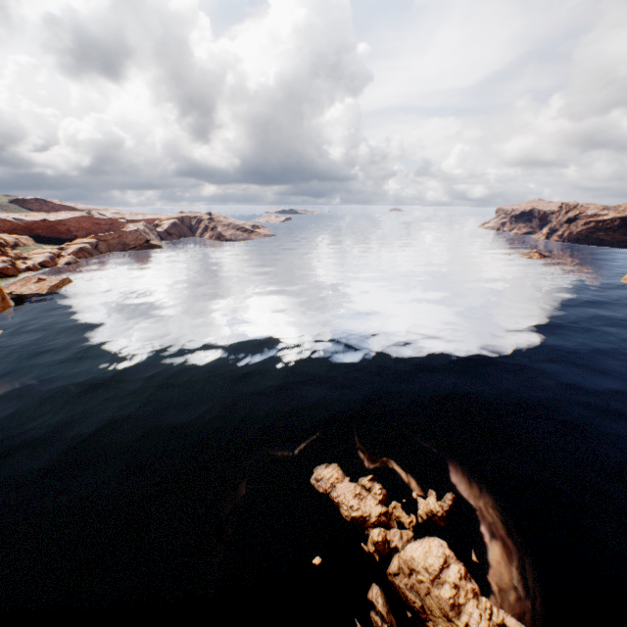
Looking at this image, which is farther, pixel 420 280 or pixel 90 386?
pixel 420 280

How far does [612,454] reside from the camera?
25.1 m

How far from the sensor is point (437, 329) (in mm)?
47812

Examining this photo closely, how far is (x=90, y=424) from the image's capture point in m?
28.4

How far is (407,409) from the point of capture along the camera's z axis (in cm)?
3034

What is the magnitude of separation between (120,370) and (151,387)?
625 cm

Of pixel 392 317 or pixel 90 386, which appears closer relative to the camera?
pixel 90 386

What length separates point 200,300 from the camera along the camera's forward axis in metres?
61.0

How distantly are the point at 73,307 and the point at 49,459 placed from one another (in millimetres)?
42206

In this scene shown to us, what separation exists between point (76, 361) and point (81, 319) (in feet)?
53.4

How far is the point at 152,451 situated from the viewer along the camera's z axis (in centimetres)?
2550

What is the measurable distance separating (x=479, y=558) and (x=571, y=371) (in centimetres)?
2872

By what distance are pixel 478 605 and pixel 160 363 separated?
1434 inches

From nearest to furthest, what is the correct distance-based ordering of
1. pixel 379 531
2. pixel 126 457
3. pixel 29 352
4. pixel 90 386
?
pixel 379 531 → pixel 126 457 → pixel 90 386 → pixel 29 352

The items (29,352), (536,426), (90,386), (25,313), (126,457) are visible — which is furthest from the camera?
(25,313)

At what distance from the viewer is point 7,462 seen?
80.2 feet

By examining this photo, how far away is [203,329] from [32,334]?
24828mm

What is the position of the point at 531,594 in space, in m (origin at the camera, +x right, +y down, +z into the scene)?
(11.39, 14.66, 16.38)

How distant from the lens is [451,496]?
2134 centimetres

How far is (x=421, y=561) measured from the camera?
52.3 feet

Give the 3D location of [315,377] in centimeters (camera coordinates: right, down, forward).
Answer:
(28, 727, 3553)

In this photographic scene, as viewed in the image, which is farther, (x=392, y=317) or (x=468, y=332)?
(x=392, y=317)

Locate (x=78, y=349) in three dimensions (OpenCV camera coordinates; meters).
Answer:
(-31.48, 4.80, 42.06)
